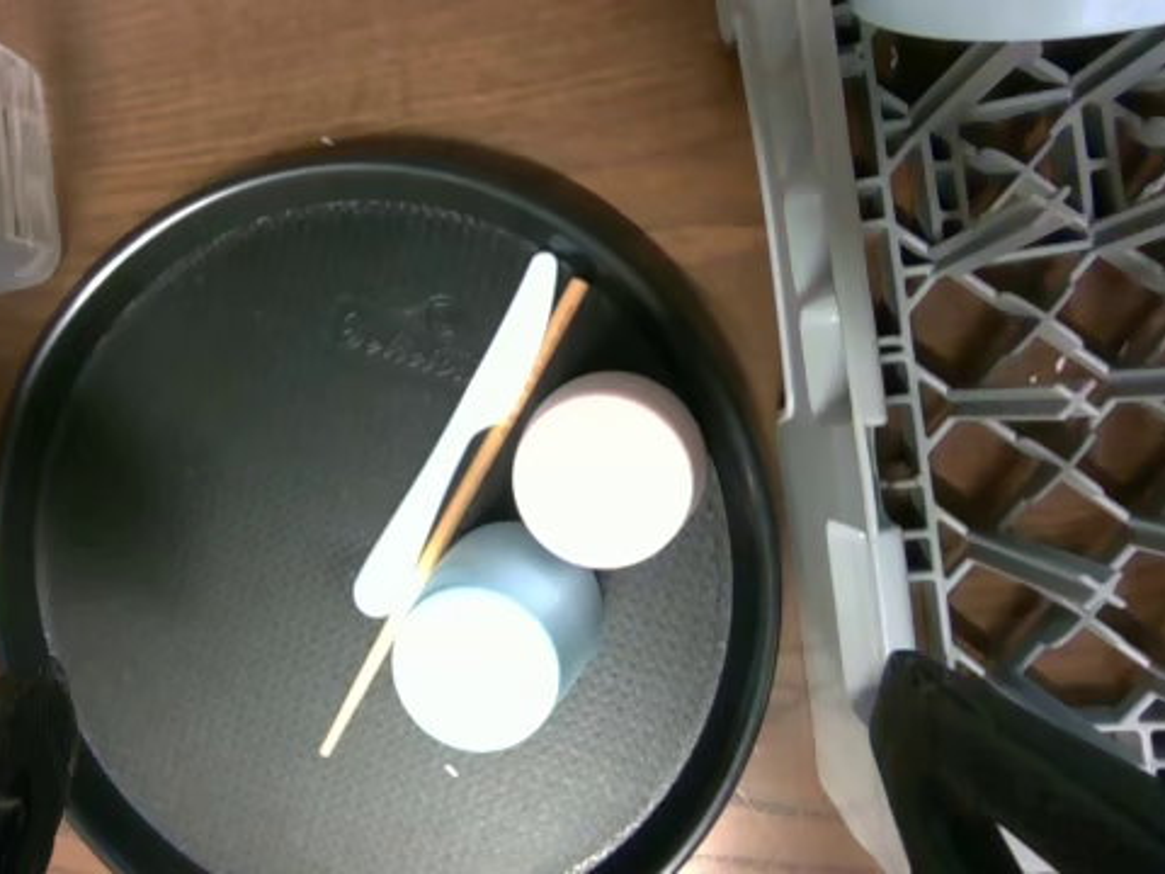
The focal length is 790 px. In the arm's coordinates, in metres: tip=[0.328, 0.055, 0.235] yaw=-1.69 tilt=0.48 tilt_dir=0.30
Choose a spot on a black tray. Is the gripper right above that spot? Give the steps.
Black tray: at (263, 348)
Where the gripper would land: (580, 546)
Gap right in the image ~ -0.152 m
Gap up in the image ~ 0.076 m
Image right, in the arm's axes = (cos(yaw), sin(yaw)) = (cos(-1.69), sin(-1.69)) = (-0.119, -0.993)
Image up, in the arm's axes = (-sin(yaw), cos(yaw)) = (0.993, -0.119)
Move = gap right * image right + gap up * image up = -0.152 * (-0.119, -0.993) + 0.076 * (0.993, -0.119) = (0.094, 0.142) m
New position = tip + move = (0.328, 0.055) + (0.094, 0.142) = (0.422, 0.197) m
Length of the move = sqrt(0.094**2 + 0.142**2) = 0.170 m
Lined up (within 0.02 m)? 0.170 >= 0.02, so no
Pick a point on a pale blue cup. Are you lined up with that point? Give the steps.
Pale blue cup: at (498, 632)
Where the gripper would land: (580, 546)
Gap right in the image ~ -0.026 m
Gap up in the image ~ -0.028 m
Image right, in the arm's axes = (cos(yaw), sin(yaw)) = (cos(-1.69), sin(-1.69)) = (-0.119, -0.993)
Image up, in the arm's axes = (-sin(yaw), cos(yaw)) = (0.993, -0.119)
Move = gap right * image right + gap up * image up = -0.026 * (-0.119, -0.993) + (-0.028) * (0.993, -0.119) = (-0.025, 0.029) m
New position = tip + move = (0.328, 0.055) + (-0.025, 0.029) = (0.303, 0.084) m
Length of the move = sqrt((-0.025)**2 + 0.029**2) = 0.038 m
Lined up (within 0.02 m)? 0.038 >= 0.02, so no
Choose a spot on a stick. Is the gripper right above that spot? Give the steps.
Stick: at (574, 292)
Where the gripper would land: (580, 546)
Gap right in the image ~ -0.008 m
Gap up in the image ~ 0.096 m
Image right, in the arm's axes = (cos(yaw), sin(yaw)) = (cos(-1.69), sin(-1.69)) = (-0.119, -0.993)
Image up, in the arm's axes = (-sin(yaw), cos(yaw)) = (0.993, -0.119)
Move = gap right * image right + gap up * image up = -0.008 * (-0.119, -0.993) + 0.096 * (0.993, -0.119) = (0.096, -0.003) m
New position = tip + move = (0.328, 0.055) + (0.096, -0.003) = (0.424, 0.052) m
Length of the move = sqrt(0.096**2 + (-0.003)**2) = 0.096 m
Lined up (within 0.02 m)? 0.096 >= 0.02, so no
